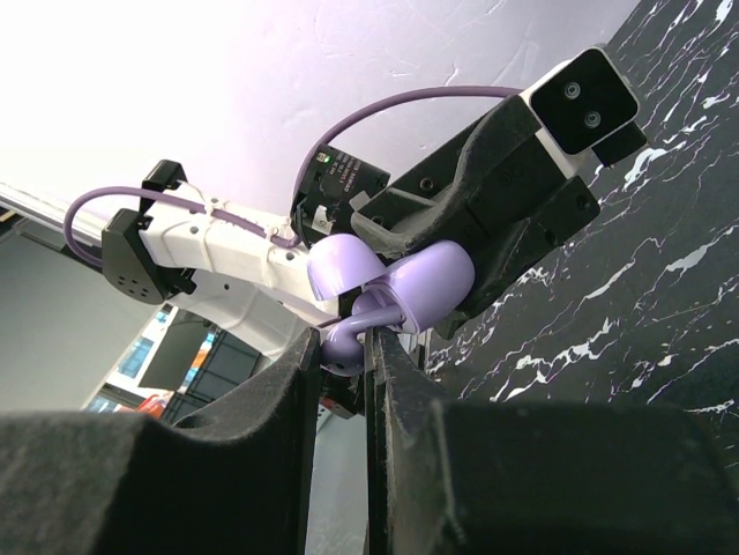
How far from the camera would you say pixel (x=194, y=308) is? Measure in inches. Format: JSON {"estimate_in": 18.4}
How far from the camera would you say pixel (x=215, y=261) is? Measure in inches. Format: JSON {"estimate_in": 15.2}
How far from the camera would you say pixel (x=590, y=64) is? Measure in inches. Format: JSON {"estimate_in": 8.7}
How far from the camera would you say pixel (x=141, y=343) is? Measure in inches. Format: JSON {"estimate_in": 117.2}
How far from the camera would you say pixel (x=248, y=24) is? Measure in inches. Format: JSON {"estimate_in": 24.9}
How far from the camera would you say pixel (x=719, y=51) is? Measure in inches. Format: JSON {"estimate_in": 13.7}
